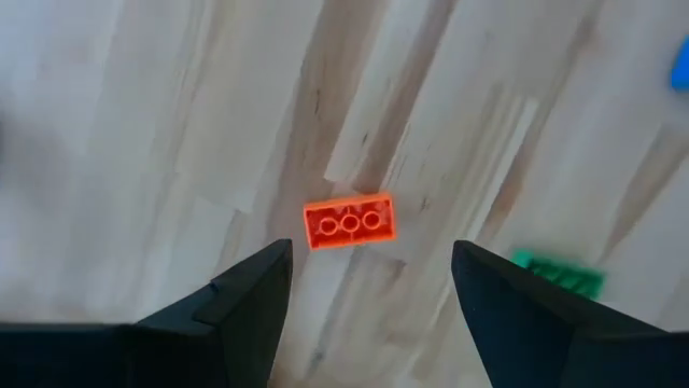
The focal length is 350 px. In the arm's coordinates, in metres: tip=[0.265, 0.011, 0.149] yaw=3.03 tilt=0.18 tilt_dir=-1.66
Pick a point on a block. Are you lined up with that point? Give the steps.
Block: at (348, 221)
Going straight down, the gripper lands at: (361, 185)
Error right in the image: about -0.010 m
Error up in the image: about -0.025 m
Image right, in the arm's axes = (cos(yaw), sin(yaw)) = (cos(3.03), sin(3.03)) = (-0.994, 0.111)
Image up, in the arm's axes = (-sin(yaw), cos(yaw)) = (-0.111, -0.994)
Move = error right * image right + error up * image up = -0.010 * (-0.994, 0.111) + (-0.025) * (-0.111, -0.994) = (0.013, 0.024) m
New position = tip + move = (0.265, 0.011) + (0.013, 0.024) = (0.278, 0.035) m
Distance to move = sqrt(0.013^2 + 0.024^2) = 0.027 m
Lined up (within 0.02 m)? 0.027 >= 0.02, so no
